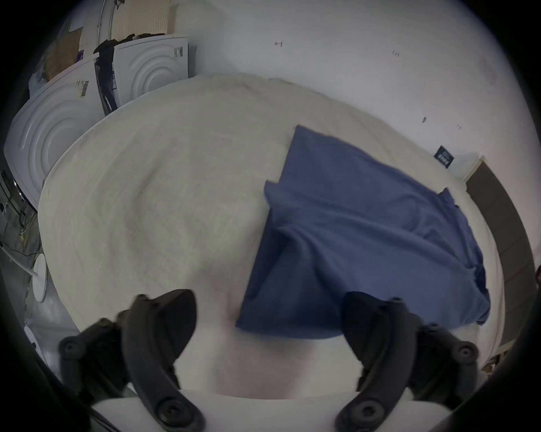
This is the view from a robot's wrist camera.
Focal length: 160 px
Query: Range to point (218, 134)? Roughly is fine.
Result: approximately 25 centimeters
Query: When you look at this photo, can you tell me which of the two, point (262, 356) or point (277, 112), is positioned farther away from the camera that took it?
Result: point (277, 112)
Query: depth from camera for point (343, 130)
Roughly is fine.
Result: approximately 35 centimeters
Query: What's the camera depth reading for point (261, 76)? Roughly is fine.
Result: approximately 76 centimeters
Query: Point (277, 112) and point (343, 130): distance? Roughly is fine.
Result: approximately 18 centimeters
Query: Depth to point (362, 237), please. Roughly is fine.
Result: approximately 17 centimeters
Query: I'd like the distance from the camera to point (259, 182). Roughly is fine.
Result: approximately 20 centimeters
